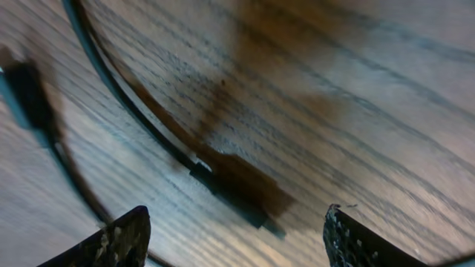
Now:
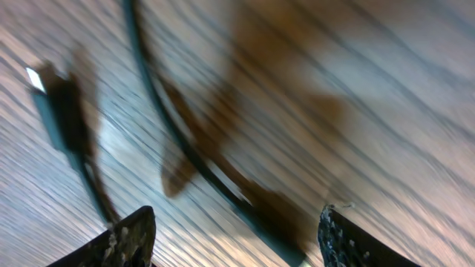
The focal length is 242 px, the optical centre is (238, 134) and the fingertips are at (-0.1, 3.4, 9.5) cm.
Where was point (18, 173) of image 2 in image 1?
out of view
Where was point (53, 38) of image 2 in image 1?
[5, 23]
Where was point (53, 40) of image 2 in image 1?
[5, 25]
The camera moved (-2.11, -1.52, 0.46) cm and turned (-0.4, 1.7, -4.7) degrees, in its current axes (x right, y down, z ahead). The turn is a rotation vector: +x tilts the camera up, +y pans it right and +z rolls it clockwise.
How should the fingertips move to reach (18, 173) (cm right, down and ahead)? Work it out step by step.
Same point in image 1: out of view, so can't triangulate
Depth by eye ≈ 10.5 cm
Right of the camera ≈ -9.7 cm
Down from the camera ≈ 1.7 cm
Offset = (right, down, depth) - fingertips = (-9.7, 1.7, 10.5) - (-0.1, 3.4, 9.5) = (-9.6, -1.7, 1.0) cm
Is that point where the fingertips would close? no
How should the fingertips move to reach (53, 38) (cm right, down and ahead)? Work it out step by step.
Same point in image 1: (5, 23)
Lens distortion: small
Corrected for the turn = (5, 23) rotated by (0.4, -1.7, 4.7) degrees = (0, -2)
Shift in x = 0 - 53 = -53 px
Pixels from centre = 0 - 238 = -238 px
Depth = (focal length * move right - pixels from centre * move ahead) / shift = (242 * (-2.11) - (-238) * 0.46) / (-53) = (-510.62 - (-109.48)) / (-53) = -401.14 / (-53) = 7.6 cm
Right of the camera = (x - centre x) * depth / focal length = (53 - 238) * 7.6 / 242 = -5.8 cm
Down from the camera = (y - centre y) * depth / focal length = (38 - 134) * 7.6 / 242 = -3.0 cm
Offset = (right, down, depth) - fingertips = (-5.8, -3.0, 7.6) - (-0.1, 3.4, 9.5) = (-5.7, -6.4, -1.9) cm
Is that point where the fingertips would close? no
